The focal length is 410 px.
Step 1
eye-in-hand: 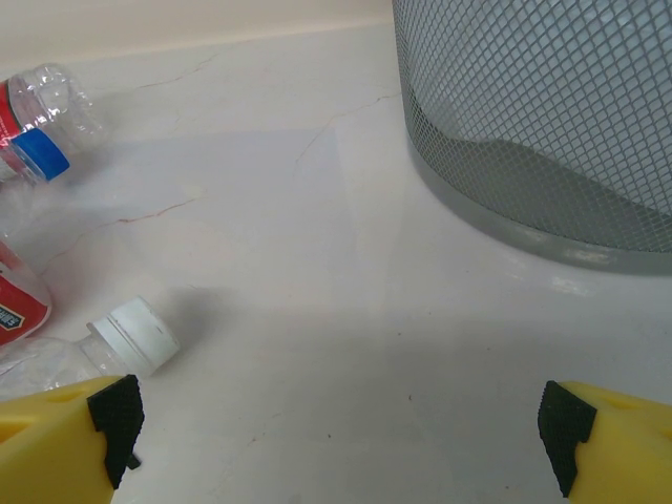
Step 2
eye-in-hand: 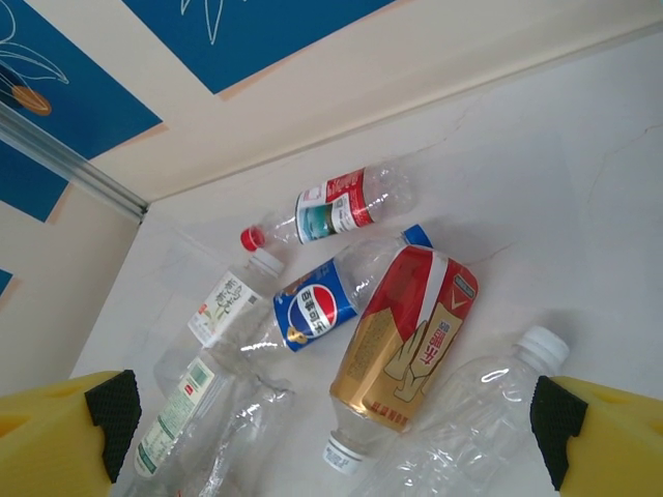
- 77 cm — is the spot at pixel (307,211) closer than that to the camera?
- Yes.
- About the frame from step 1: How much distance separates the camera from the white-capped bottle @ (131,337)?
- In camera coordinates, the white-capped bottle @ (131,337) has a depth of 15.9 cm.
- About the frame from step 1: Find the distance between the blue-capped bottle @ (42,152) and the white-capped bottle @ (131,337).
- The blue-capped bottle @ (42,152) and the white-capped bottle @ (131,337) sit about 16.1 cm from each other.
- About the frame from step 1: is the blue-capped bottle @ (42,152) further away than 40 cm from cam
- No.
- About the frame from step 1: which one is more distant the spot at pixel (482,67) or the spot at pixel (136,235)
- From the camera's viewpoint, the farther of the spot at pixel (482,67) and the spot at pixel (136,235) is the spot at pixel (136,235).
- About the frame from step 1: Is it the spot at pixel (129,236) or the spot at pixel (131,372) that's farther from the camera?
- Comparing the spot at pixel (129,236) with the spot at pixel (131,372), the object at greater depth is the spot at pixel (129,236).
